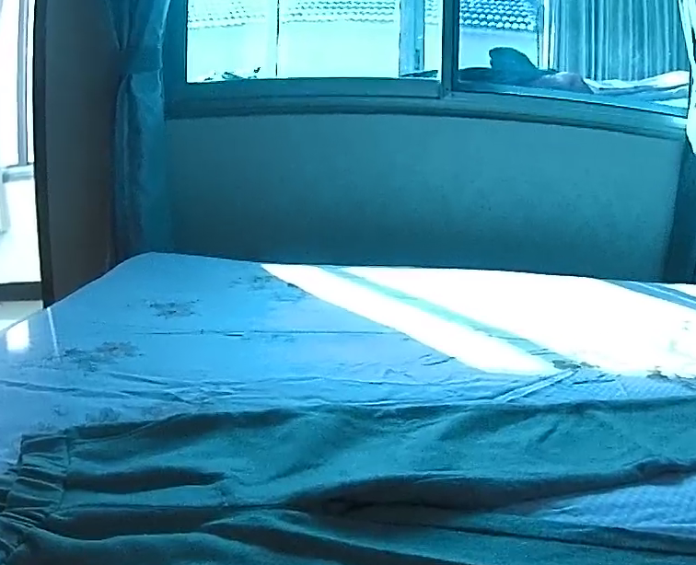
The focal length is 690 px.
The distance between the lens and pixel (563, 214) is 1.97 m.
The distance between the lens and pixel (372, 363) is 0.88 m.
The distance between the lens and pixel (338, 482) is 0.52 m.
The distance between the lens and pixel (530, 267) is 1.99 m.
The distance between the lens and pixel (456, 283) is 1.38 m.
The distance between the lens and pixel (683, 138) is 1.94 m.
